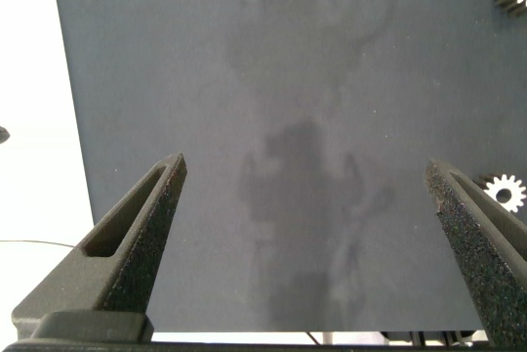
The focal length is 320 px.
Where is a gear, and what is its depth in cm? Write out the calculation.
Pixel: (504, 189)
Edge pixels: (491, 176), (523, 203)
Span in the image = sqrt((523 - 491)^2 + (203 - 176)^2) = 42 px
Actual span: about 4.2 cm
Distance = focal length * actual span / span in the image = 320 * 4.2 / 42 = 32.0 cm
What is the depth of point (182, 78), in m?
0.33
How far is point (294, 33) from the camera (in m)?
0.32
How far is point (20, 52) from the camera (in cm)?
33.5
